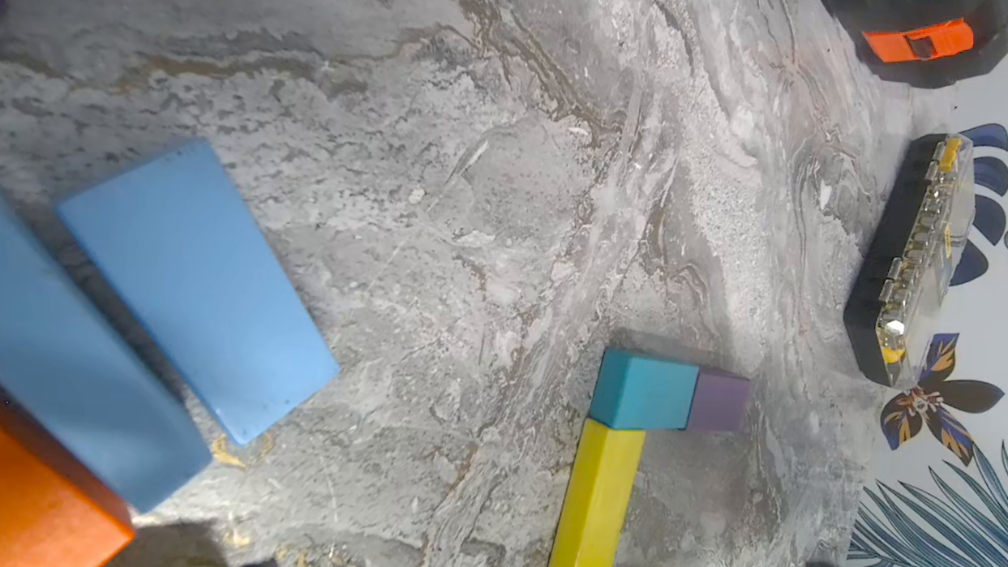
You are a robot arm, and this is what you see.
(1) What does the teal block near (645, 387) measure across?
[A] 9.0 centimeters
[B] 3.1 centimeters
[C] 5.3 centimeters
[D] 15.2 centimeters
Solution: [B]
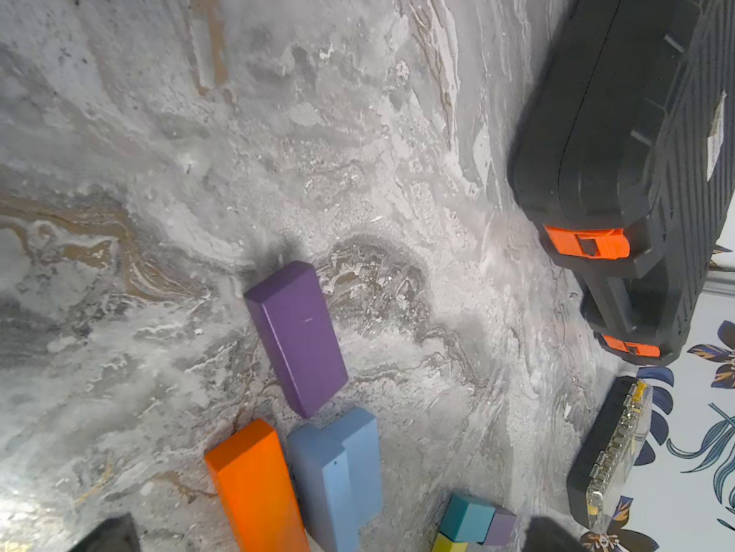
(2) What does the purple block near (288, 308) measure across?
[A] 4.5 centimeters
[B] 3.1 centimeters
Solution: [B]
